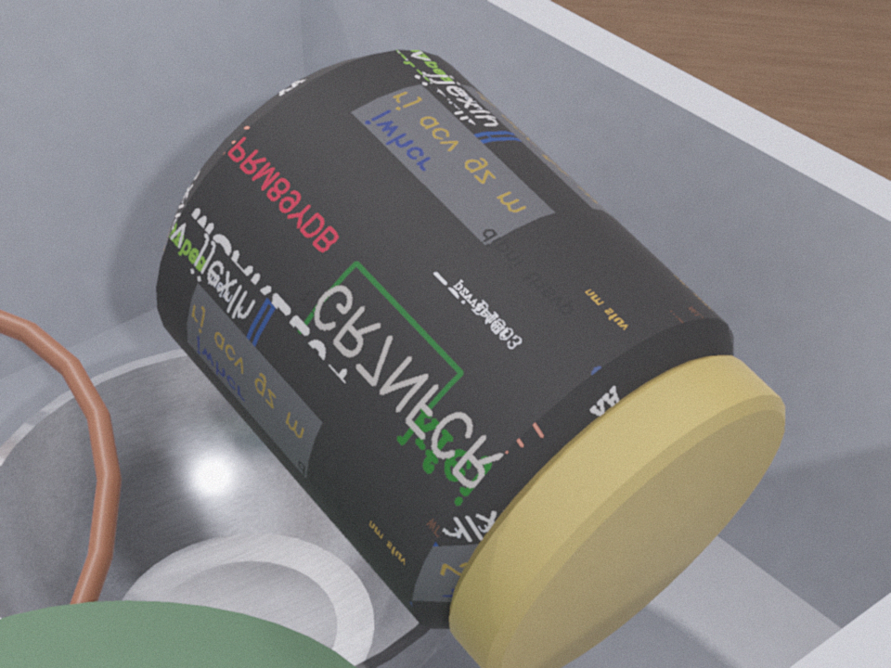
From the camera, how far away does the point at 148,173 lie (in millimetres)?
491

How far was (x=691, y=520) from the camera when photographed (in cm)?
33.8

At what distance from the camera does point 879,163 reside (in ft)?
6.770

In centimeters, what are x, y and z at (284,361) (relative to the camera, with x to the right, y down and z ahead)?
(-3.1, 0.5, 32.5)

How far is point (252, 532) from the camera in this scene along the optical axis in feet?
1.432

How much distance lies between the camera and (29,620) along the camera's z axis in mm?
340

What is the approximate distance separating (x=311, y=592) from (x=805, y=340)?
0.446 feet

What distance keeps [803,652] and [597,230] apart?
5.51 inches

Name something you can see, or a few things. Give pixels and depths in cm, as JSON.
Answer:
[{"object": "jar", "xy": [463, 357], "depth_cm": 30.7}]

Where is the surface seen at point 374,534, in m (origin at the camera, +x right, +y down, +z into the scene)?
(-0.013, 0.038, 0.321)

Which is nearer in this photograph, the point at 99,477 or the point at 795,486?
the point at 99,477

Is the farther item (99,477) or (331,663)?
(99,477)

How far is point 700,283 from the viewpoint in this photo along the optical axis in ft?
1.329

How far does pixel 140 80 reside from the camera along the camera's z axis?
473 mm

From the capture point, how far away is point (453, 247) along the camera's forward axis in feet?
1.036

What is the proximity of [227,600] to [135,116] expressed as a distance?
0.144 meters

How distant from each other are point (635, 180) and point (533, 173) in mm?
80

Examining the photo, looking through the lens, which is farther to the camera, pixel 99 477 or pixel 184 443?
pixel 184 443
